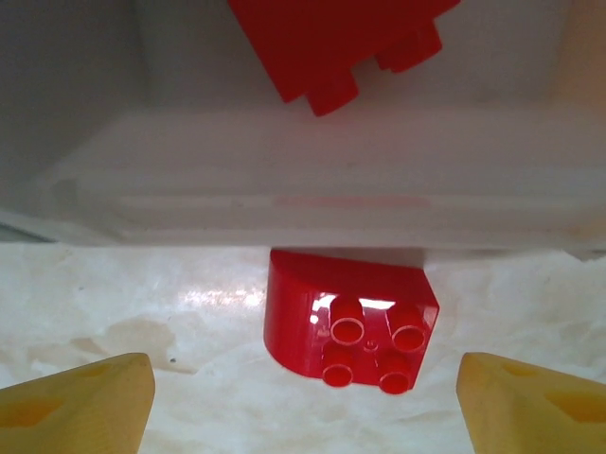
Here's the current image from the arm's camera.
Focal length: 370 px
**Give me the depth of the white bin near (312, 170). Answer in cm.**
approximately 9.9 cm

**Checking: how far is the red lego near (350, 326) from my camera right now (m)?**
approximately 0.100 m

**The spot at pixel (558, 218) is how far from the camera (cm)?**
approximately 6.2 cm

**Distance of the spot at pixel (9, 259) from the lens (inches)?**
approximately 4.8 in

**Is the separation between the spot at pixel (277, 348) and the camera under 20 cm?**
yes

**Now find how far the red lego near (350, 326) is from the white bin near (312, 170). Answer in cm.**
approximately 4.3 cm

